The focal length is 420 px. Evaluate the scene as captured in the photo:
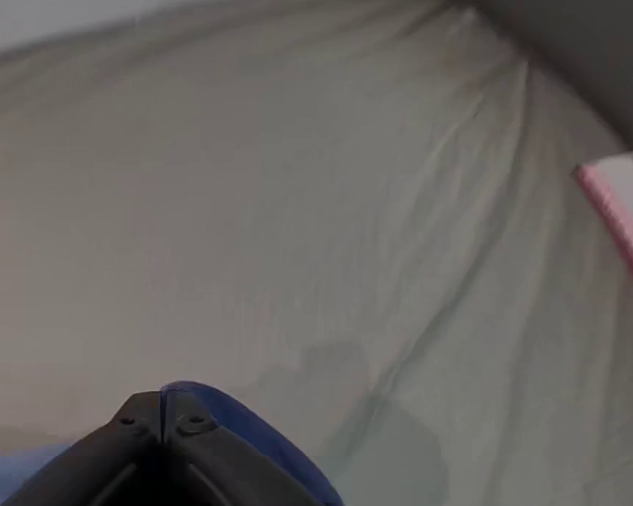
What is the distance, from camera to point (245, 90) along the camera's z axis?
640 millimetres

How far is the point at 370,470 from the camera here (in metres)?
0.320

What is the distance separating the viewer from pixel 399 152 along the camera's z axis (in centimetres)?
54.0

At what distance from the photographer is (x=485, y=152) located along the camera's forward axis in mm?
539

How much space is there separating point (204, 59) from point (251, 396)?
0.628 metres

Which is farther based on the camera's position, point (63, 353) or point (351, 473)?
point (63, 353)

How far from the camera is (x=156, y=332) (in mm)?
386

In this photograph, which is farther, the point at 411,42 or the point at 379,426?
the point at 411,42

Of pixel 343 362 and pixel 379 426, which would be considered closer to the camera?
pixel 379 426

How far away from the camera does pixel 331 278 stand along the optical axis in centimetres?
43.0

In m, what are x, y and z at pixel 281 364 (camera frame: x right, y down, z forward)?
(-0.028, 0.101, 0.373)

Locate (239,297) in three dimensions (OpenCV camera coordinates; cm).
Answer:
(-7.6, 4.5, 41.4)

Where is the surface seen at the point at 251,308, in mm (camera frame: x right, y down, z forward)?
(-62, 54, 407)

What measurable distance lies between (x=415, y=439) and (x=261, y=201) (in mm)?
308

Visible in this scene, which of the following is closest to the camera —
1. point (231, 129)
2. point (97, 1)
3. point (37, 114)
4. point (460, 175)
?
point (460, 175)

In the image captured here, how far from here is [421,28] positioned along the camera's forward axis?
0.770m

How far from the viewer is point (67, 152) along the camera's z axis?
1.852 feet

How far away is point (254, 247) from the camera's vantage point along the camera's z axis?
0.451 m

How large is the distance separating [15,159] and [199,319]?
478 mm

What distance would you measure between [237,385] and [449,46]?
2.281ft

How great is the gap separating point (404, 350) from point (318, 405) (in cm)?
9.3

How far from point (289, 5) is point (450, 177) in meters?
0.616

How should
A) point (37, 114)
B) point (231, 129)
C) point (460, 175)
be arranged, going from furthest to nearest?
point (37, 114)
point (231, 129)
point (460, 175)
